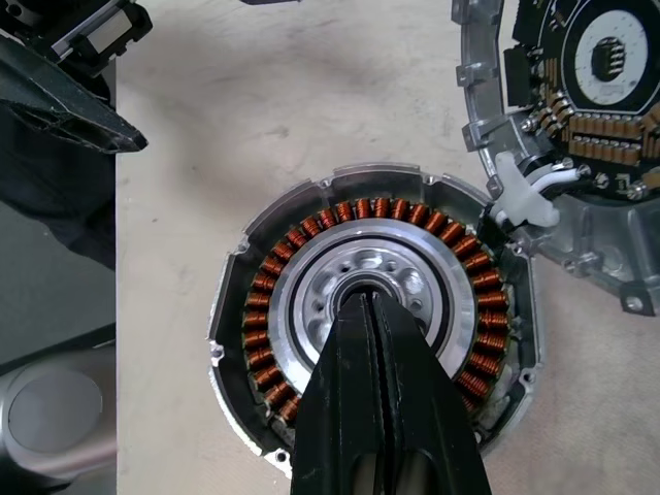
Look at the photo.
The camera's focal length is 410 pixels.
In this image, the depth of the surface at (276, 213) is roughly 13cm.
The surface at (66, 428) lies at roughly 28cm from the camera.
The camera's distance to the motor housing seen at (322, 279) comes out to 11cm.
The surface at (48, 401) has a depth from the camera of 29cm.
